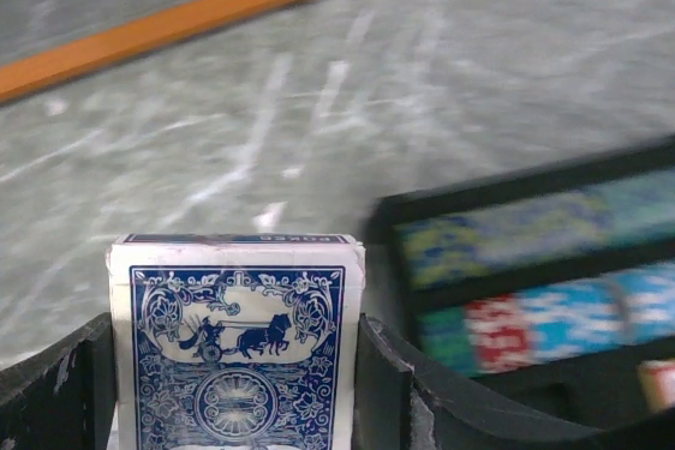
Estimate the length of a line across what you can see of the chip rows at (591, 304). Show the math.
Real size ~ 3.9 cm
Endpoints: (586, 278), (601, 351)
Size in the image = sqrt((601 - 586)**2 + (351 - 278)**2) = 75 px
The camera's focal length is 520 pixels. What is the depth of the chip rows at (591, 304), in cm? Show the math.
Distance from the camera = focal length * real size / size in the image = 520 * 3.9 / 75 = 27.0 cm
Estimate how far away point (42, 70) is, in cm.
36.2
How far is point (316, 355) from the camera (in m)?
0.139
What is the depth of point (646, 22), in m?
0.363
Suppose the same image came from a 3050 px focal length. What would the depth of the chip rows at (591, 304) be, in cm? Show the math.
Distance from the camera = focal length * real size / size in the image = 3050 * 3.9 / 75 = 158.6 cm
